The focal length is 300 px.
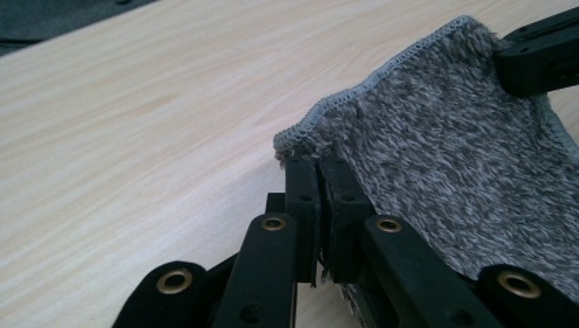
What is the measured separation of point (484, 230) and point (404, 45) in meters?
0.17

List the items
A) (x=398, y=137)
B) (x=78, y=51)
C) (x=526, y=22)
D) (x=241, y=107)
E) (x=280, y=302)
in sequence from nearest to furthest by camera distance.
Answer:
(x=280, y=302)
(x=398, y=137)
(x=241, y=107)
(x=78, y=51)
(x=526, y=22)

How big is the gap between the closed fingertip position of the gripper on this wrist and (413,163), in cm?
3.9

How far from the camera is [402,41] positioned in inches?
9.50

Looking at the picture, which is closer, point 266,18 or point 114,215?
point 114,215

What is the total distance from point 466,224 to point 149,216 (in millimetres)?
160

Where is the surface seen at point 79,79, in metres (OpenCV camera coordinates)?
(-0.156, -0.063, 0.219)

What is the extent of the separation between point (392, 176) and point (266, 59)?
159mm

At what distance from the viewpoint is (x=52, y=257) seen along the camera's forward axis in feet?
0.51

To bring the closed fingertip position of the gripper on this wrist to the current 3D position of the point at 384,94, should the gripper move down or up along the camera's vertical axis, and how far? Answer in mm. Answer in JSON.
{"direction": "up", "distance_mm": 36}

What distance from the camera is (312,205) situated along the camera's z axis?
76 millimetres

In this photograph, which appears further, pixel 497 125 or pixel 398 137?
pixel 497 125

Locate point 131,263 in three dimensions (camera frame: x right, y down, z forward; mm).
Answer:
(-83, 52, 155)

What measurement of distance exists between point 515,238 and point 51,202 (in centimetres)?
24.9

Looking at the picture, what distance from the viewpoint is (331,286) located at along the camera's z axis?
0.493 feet

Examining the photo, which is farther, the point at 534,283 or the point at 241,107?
the point at 241,107

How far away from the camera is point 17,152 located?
18.8cm

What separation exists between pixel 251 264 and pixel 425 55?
0.12m

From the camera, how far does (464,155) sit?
0.14 meters

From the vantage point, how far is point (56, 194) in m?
0.17

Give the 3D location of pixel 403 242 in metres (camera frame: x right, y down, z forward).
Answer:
(0.025, 0.017, 0.064)

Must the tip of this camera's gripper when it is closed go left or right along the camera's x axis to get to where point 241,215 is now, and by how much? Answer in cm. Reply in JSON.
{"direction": "left", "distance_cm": 3.7}

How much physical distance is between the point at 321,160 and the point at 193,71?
0.555ft

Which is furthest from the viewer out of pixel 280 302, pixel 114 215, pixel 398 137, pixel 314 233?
pixel 114 215

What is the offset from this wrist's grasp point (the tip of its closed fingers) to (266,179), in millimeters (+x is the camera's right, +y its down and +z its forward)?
(-23, 2, 66)

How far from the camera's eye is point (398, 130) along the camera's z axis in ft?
0.39

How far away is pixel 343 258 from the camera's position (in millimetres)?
78
